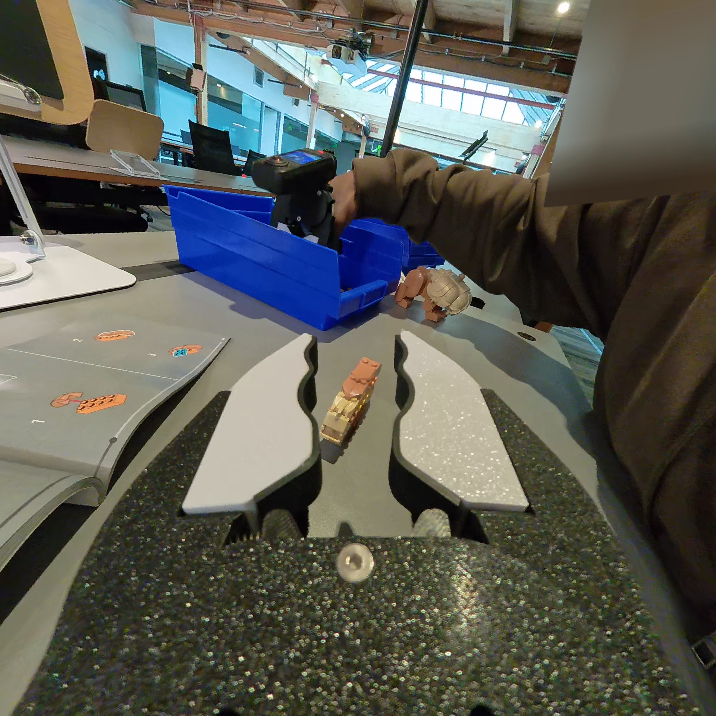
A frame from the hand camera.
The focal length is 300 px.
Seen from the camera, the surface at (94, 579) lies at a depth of 5.1 centimeters.
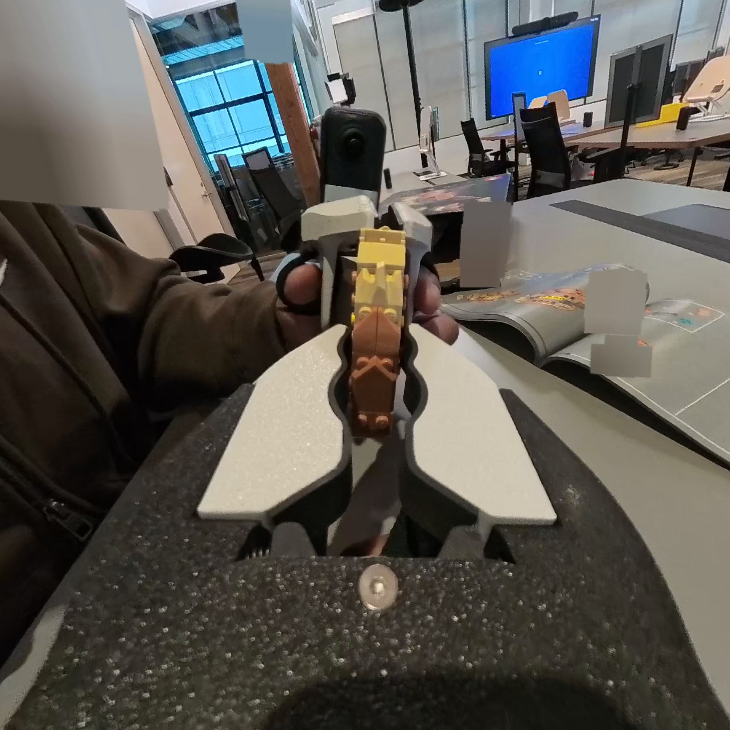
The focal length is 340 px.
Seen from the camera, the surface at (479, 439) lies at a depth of 8.0 centimeters.
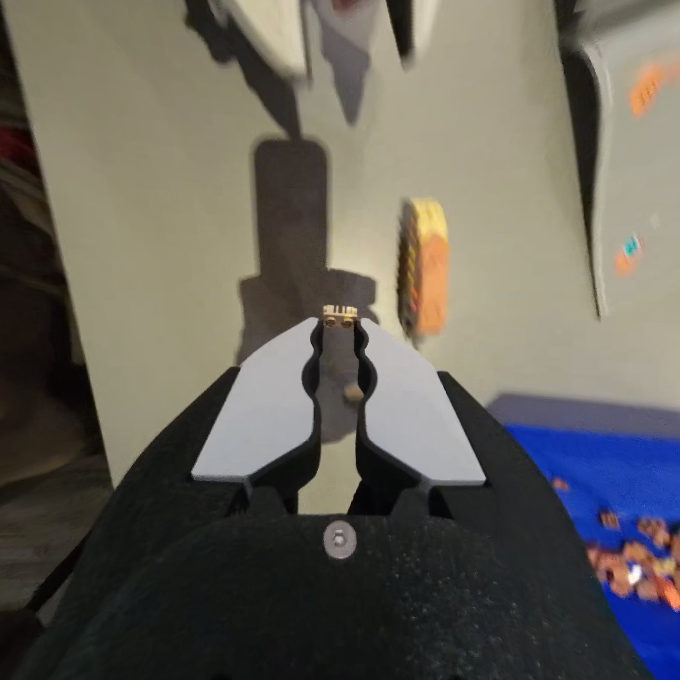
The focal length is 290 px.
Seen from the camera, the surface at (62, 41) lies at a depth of 16.6 centimeters.
